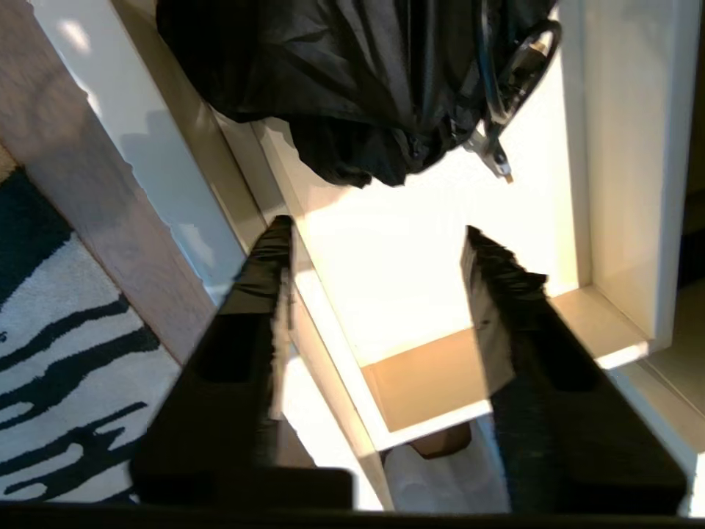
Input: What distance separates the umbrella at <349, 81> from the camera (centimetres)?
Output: 16.9 centimetres
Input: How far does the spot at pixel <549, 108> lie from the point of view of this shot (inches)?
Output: 11.2 inches
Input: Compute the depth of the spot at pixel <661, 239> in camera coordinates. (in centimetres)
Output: 27.1 centimetres
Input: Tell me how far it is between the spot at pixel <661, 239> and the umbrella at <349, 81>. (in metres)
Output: 0.210 metres
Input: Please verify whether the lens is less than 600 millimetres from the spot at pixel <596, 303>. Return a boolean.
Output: True
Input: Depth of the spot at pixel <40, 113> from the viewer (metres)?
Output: 0.481 metres
